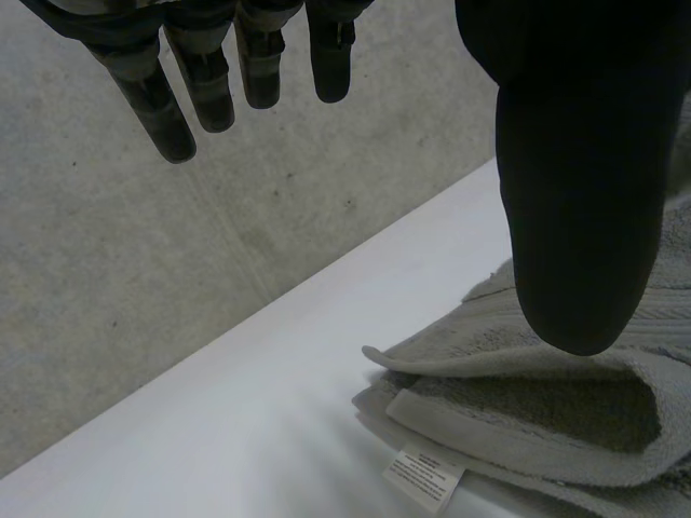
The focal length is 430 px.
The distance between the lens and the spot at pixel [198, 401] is 19 inches.
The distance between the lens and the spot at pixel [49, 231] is 22 inches.
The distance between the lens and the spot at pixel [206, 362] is 23 inches.
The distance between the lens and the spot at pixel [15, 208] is 22 inches.
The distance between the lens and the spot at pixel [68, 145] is 23 inches.
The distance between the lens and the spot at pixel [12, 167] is 22 inches.
